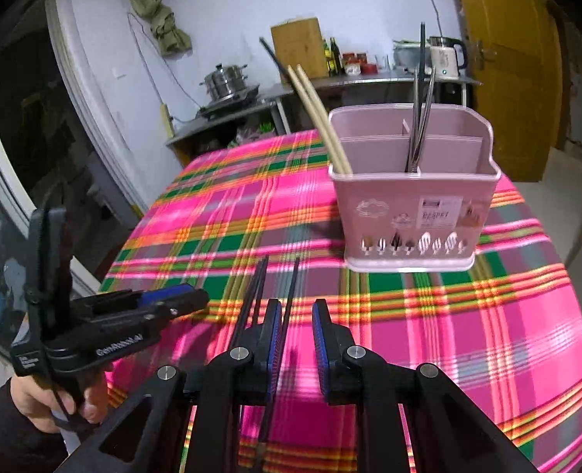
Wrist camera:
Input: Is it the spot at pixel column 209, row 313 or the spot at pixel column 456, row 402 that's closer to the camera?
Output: The spot at pixel column 456, row 402
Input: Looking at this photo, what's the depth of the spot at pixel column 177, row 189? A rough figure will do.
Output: About 55 cm
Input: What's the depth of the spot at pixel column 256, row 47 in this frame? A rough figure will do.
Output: About 123 cm
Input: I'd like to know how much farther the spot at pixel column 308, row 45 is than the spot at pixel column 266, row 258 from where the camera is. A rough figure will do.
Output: About 85 cm
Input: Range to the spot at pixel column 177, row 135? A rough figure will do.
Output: About 129 cm
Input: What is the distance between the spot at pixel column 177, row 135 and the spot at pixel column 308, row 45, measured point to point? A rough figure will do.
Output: About 100 cm
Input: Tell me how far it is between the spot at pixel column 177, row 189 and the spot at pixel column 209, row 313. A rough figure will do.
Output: About 41 cm
